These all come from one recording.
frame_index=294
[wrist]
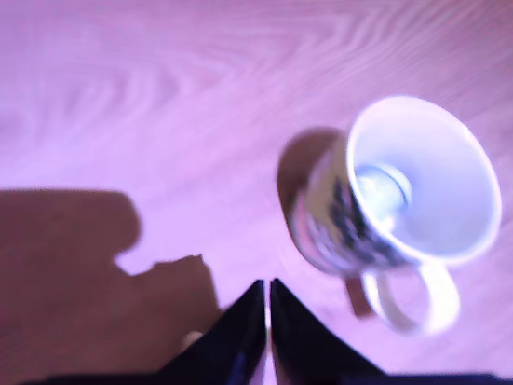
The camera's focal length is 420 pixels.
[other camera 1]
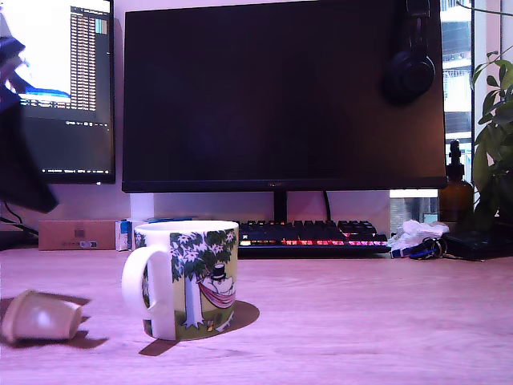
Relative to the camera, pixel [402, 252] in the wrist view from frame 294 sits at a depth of 18.0 cm.
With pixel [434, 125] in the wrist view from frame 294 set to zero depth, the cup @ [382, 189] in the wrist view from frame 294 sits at 3.7 cm.
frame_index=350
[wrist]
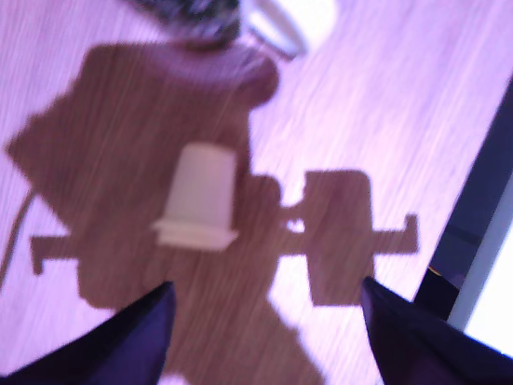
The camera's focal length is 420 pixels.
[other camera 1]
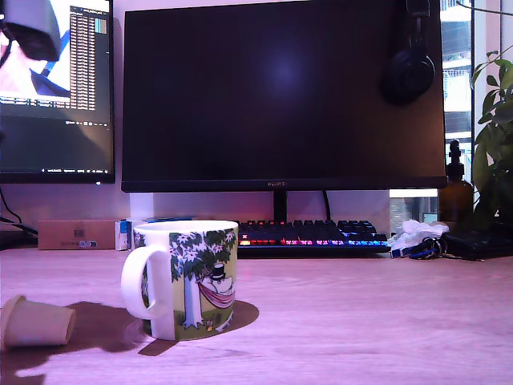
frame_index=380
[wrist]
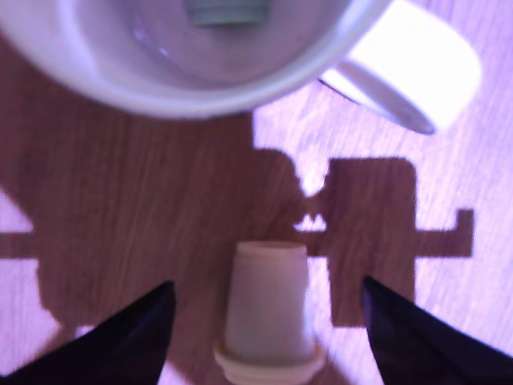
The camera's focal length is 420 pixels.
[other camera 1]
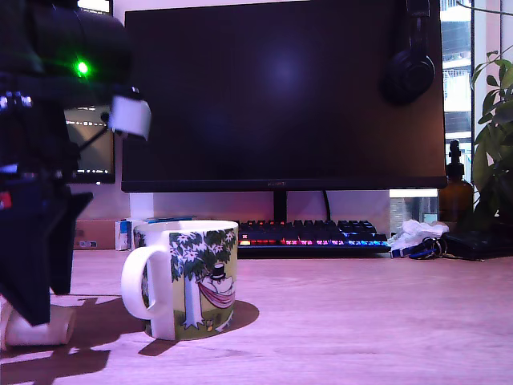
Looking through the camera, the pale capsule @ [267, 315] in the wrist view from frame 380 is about 13.2 cm away.
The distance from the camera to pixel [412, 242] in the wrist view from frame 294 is 23.5 cm.
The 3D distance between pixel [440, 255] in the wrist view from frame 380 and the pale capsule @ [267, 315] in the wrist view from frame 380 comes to 6.9 cm.
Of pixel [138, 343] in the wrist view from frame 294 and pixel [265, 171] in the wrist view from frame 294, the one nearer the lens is pixel [138, 343] in the wrist view from frame 294.
